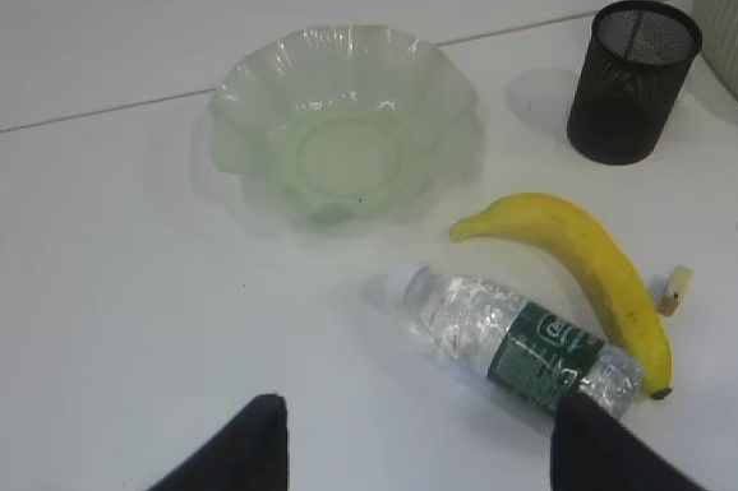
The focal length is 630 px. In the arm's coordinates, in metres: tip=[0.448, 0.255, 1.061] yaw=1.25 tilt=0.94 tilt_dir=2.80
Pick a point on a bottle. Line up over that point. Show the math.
Bottle: pixel (517, 342)
Where the gripper would land: below the image
Offset right in the image ≈ 0.070 m
Offset up in the image ≈ 0.137 m
Image right, in the arm's axes = (cos(yaw), sin(yaw)) = (cos(1.25), sin(1.25)) = (0.315, 0.949)
Image up, in the arm's axes = (-sin(yaw), cos(yaw)) = (-0.949, 0.315)
Move = offset right × image right + offset up × image up = 0.070 × (0.315, 0.949) + 0.137 × (-0.949, 0.315) = (-0.108, 0.110) m
New position = tip + move = (0.448, 0.255) + (-0.108, 0.110) = (0.340, 0.365) m
Length of the move = √((-0.108)² + 0.110²) = 0.154 m
Already lined up (within 0.02 m)? 0.154 ≥ 0.02, so no
